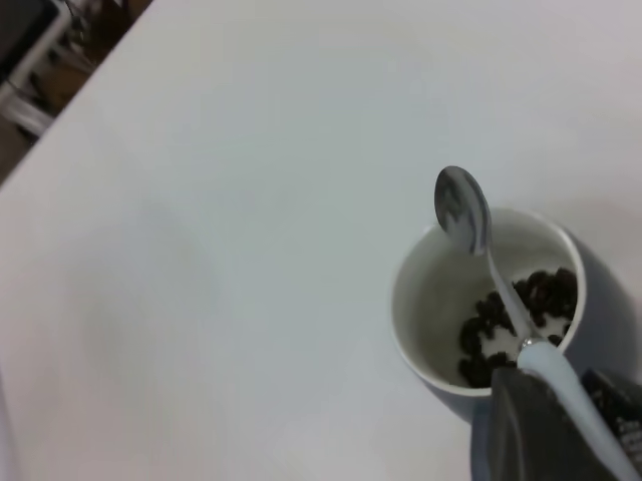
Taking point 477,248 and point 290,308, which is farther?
point 290,308

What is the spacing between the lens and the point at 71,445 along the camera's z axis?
1.546 ft

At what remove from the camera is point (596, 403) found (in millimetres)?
120

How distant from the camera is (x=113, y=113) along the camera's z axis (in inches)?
25.38

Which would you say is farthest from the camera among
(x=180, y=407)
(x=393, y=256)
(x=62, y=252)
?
(x=62, y=252)

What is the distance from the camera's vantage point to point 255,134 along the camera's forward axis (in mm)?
492

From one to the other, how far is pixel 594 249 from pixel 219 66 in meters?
0.383

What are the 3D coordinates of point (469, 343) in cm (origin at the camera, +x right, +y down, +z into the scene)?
(7.3, 4.6, 28.8)

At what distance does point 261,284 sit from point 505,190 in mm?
174

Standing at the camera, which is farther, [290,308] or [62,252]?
[62,252]

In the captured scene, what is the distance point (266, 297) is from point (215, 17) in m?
0.325

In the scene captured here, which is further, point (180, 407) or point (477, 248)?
point (180, 407)

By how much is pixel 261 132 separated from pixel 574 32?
0.776 feet

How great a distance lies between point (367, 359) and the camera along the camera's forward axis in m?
0.350

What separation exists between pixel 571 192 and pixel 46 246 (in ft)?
1.646

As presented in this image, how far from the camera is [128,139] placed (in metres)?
0.605

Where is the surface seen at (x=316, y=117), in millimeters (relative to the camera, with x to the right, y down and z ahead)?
(1, -96, 456)

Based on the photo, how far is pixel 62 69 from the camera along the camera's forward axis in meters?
2.384

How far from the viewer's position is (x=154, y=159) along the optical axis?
56.4 centimetres

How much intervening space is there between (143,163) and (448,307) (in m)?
0.381

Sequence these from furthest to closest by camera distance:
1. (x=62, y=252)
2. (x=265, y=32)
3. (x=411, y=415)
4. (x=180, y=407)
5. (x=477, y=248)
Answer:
(x=62, y=252), (x=265, y=32), (x=180, y=407), (x=411, y=415), (x=477, y=248)

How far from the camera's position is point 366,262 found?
0.377m

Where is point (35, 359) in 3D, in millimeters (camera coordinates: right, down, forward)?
(-248, 100, 547)
